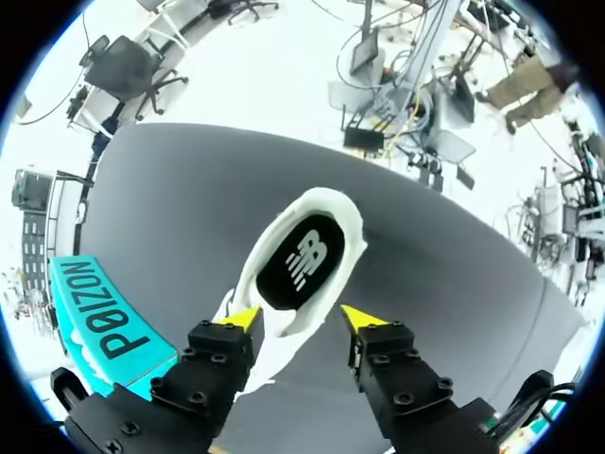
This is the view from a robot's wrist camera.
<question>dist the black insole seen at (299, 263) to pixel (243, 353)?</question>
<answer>~0.126 meters.</answer>
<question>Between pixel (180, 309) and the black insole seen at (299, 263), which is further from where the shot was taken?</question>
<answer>Pixel (180, 309).</answer>
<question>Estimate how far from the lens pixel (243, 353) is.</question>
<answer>~0.079 meters.</answer>
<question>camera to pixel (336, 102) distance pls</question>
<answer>~0.852 meters.</answer>
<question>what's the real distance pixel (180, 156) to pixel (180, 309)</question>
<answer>~0.256 meters.</answer>
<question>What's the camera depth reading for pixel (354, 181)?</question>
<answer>~0.239 meters.</answer>
